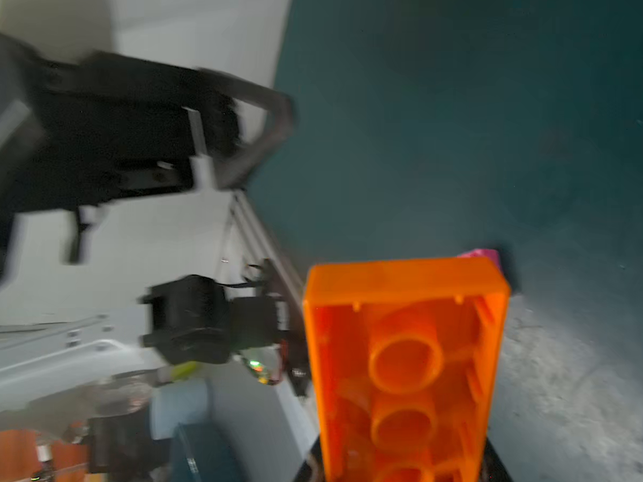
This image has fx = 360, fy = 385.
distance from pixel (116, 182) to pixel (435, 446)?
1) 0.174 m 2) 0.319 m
1
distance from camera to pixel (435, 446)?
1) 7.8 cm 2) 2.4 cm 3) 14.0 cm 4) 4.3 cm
1
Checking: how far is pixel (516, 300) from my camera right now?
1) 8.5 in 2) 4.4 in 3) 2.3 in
1
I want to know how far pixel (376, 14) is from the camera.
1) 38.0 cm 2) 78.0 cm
1
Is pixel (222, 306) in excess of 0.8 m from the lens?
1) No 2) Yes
1
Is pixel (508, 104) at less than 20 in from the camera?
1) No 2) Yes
2
